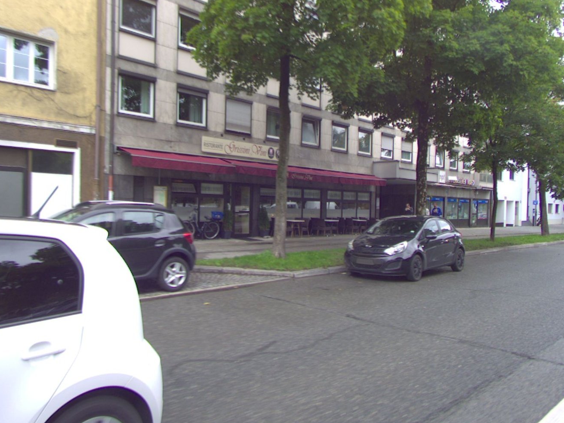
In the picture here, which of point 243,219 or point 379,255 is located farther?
point 243,219

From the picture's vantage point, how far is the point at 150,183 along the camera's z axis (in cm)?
1458

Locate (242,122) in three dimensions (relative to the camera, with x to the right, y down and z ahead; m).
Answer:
(-1.63, -3.55, 17.58)

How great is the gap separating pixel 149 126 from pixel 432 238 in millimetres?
9718

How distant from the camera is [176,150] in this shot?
603 inches

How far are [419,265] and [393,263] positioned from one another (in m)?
0.69

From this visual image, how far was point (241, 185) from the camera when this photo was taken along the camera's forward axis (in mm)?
17672

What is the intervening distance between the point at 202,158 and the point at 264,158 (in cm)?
372

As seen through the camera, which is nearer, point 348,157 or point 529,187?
point 348,157

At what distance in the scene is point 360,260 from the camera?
32.7 ft

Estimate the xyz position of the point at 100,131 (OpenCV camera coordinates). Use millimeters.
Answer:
(-5804, -2448, 13228)

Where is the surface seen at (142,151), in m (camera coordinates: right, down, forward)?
(-4.60, -1.90, 13.69)

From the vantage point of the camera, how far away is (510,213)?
4273 cm

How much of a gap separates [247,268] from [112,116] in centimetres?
706

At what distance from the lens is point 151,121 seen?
47.6 ft

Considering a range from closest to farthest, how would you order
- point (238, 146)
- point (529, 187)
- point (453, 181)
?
point (238, 146) < point (453, 181) < point (529, 187)

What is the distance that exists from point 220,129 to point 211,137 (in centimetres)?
64

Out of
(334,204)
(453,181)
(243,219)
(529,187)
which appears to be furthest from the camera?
(529,187)

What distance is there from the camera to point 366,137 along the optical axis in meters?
25.0

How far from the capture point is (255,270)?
32.8ft

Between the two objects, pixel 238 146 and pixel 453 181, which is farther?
pixel 453 181

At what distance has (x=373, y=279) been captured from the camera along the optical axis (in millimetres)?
9987

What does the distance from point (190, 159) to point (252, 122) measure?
4105 mm
